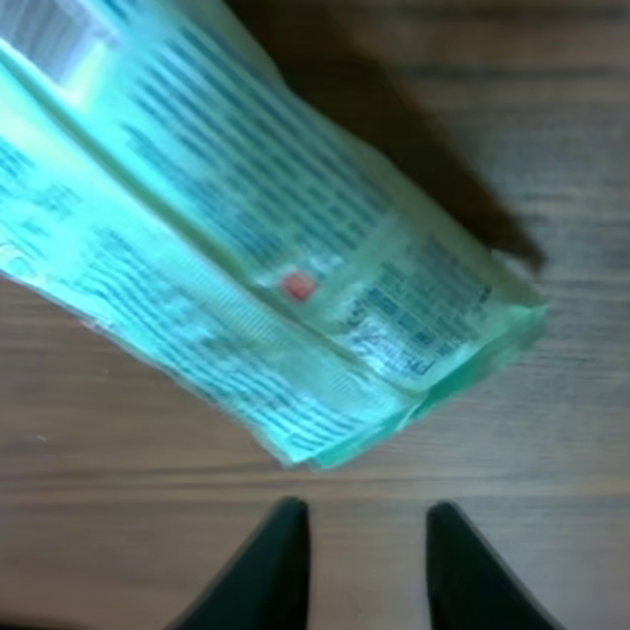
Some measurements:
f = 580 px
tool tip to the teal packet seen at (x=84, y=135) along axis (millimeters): 13
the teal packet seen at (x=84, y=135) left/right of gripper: left
